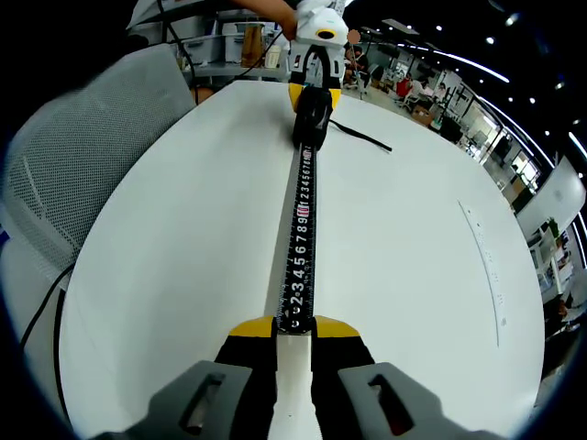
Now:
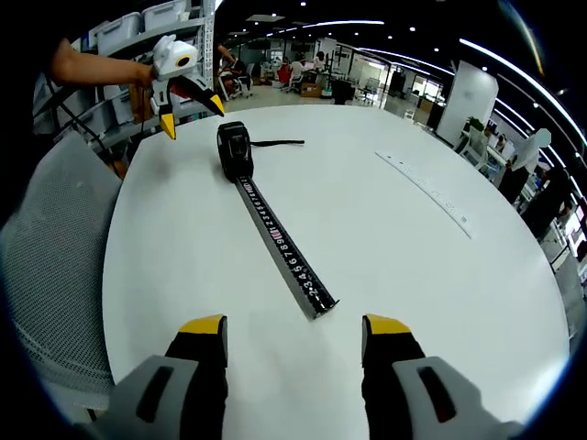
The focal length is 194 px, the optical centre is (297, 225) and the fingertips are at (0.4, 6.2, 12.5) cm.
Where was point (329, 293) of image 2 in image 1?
[311, 314]
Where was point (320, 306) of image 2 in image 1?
[292, 323]
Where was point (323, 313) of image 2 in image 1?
[293, 333]
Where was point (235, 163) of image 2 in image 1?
[305, 127]
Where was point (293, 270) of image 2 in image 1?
[291, 261]
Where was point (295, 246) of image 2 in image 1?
[314, 234]
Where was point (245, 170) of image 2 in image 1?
[313, 139]
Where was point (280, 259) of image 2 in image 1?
[285, 237]
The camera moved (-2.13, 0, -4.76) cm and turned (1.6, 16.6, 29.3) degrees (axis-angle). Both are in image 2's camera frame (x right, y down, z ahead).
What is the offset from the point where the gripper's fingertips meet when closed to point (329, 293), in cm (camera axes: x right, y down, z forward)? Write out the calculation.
Same point in image 1: (311, 314)
Lens distortion: too large to triangulate
Depth: about 17.1 cm
Right of the camera: about 3.0 cm
Down from the camera: about 6.3 cm
From the fingertips = (right, down, depth) - fingertips = (3.0, 6.3, 17.1) - (0.4, 6.2, 12.5) = (2.6, 0.1, 4.6) cm
Would the fingertips close on that exact spot? no
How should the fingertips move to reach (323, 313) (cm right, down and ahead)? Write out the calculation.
Same point in image 1: (293, 333)
Lens distortion: too large to triangulate
Depth: about 16.4 cm
Right of the camera: about 2.4 cm
Down from the camera: about 8.0 cm
From the fingertips = (right, down, depth) - fingertips = (2.4, 8.0, 16.4) - (0.4, 6.2, 12.5) = (2.0, 1.8, 3.9) cm
Would the fingertips close on that exact spot? no
